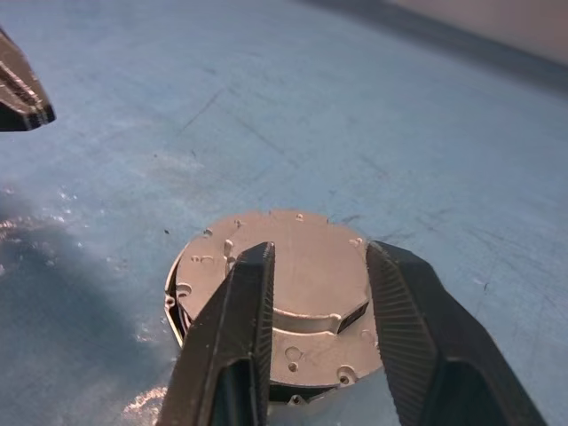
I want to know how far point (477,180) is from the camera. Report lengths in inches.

It's 11.1 inches away.

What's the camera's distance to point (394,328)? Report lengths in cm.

7.8 centimeters from the camera.

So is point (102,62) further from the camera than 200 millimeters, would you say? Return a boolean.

true

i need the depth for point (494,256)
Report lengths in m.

0.229 meters, roughly.

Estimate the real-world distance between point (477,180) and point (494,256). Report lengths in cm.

Somewhere around 7.8 centimeters.

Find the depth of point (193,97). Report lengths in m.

0.317 meters or so.

